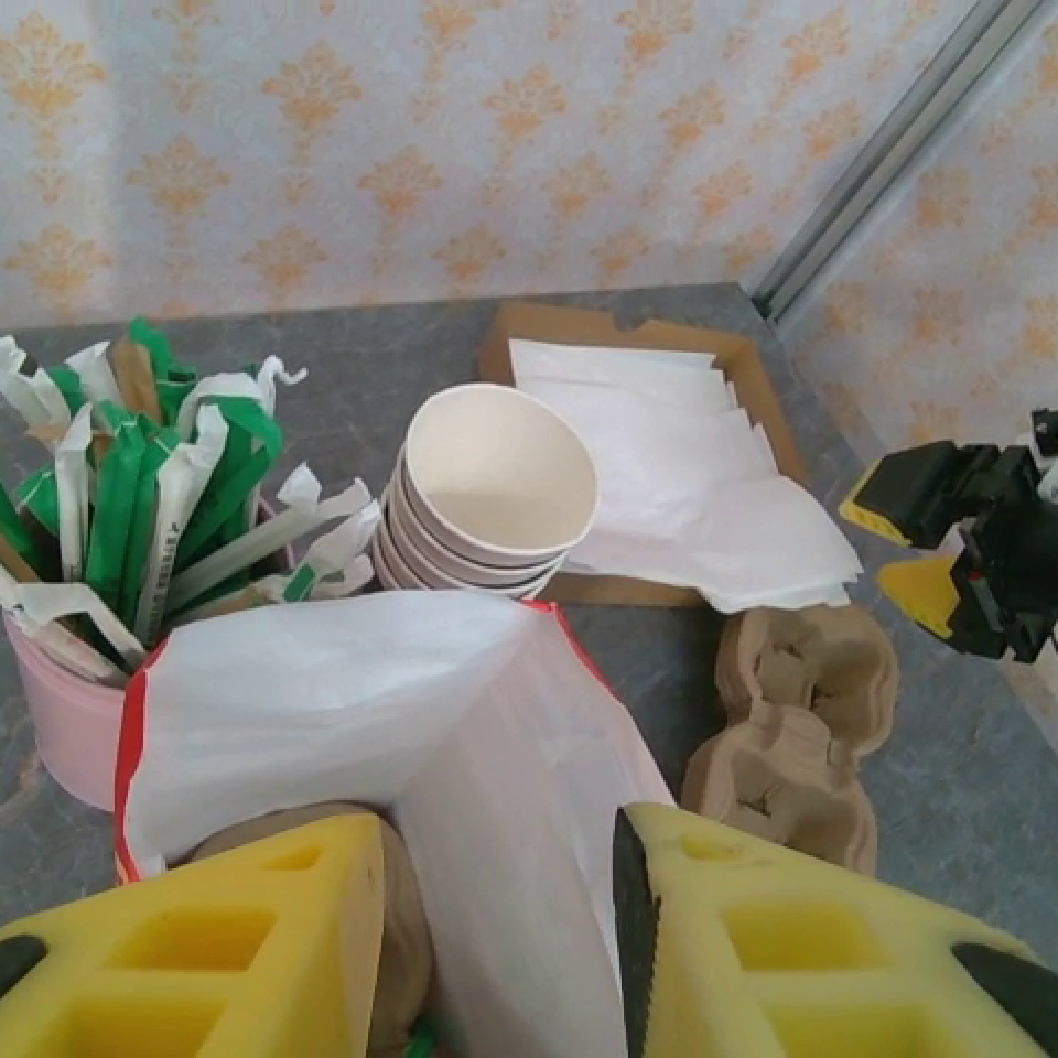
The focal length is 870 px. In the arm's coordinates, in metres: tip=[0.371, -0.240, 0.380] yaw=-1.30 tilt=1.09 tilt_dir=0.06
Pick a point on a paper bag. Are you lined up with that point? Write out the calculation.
Paper bag: pixel (430, 728)
Spot straight below the gripper: (200, 1053)
Gap right in the picture ~ 0.047 m
Gap up in the picture ~ 0.092 m
Picture right, in the arm's axes = (cos(yaw), sin(yaw)) = (cos(-1.30), sin(-1.30)) = (0.267, -0.964)
Picture up, in the arm's axes = (-sin(yaw), cos(yaw)) = (0.964, 0.267)
Move = gap right * picture right + gap up * picture up = 0.047 * (0.267, -0.964) + 0.092 * (0.964, 0.267) = (0.101, -0.021) m
Target = tip + move = (0.371, -0.240) + (0.101, -0.021) = (0.472, -0.261) m
Distance to move = sqrt(0.101**2 + (-0.021)**2) = 0.103 m
Lined up (within 0.02 m)? 0.103 >= 0.02, so no
